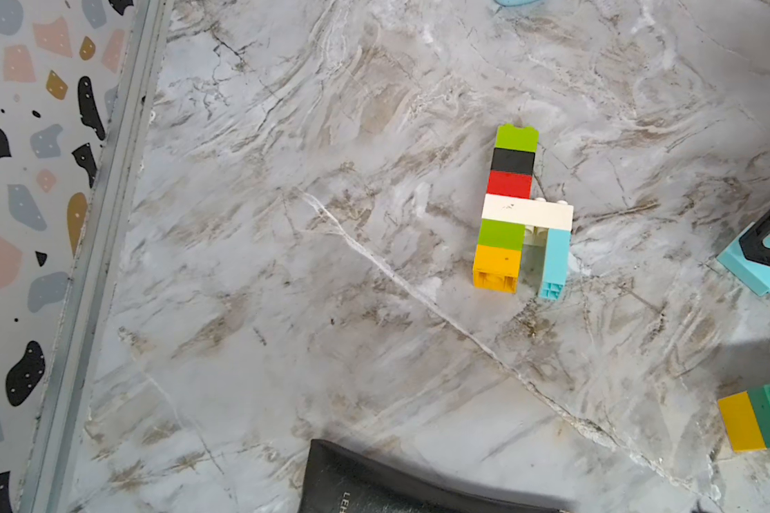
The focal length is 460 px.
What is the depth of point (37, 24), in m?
0.412
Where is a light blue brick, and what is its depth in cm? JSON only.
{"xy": [560, 237], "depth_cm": 32.7}
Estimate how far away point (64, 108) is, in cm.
43.5
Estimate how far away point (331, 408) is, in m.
0.330
